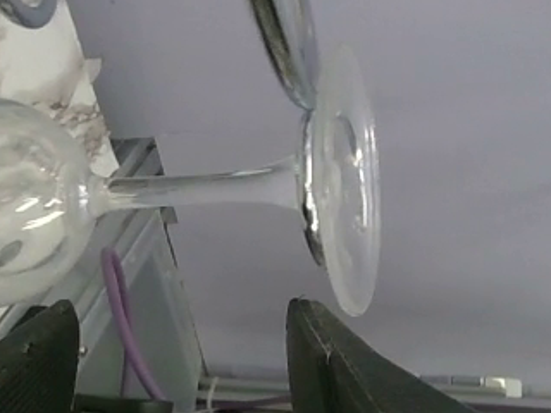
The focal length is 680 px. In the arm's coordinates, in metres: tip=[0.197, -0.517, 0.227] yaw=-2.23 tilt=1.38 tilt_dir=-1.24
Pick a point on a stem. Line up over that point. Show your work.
Stem: at (271, 184)
Where the gripper would land: left of the image
Gap right in the image ≈ 0.028 m
Gap up in the image ≈ 0.032 m
Image right, in the arm's axes = (cos(yaw), sin(yaw)) = (cos(-2.23), sin(-2.23)) = (-0.612, -0.790)
Image up, in the arm's axes = (-sin(yaw), cos(yaw)) = (0.790, -0.612)
Move = gap right * image right + gap up * image up = 0.028 * (-0.612, -0.790) + 0.032 * (0.790, -0.612) = (0.008, -0.042) m
Goal = tip + move = (0.197, -0.517) + (0.008, -0.042) = (0.205, -0.559) m
Distance to move = sqrt(0.008^2 + (-0.042)^2) = 0.043 m
Lined up already (within 0.02 m)? 0.043 >= 0.02, so no
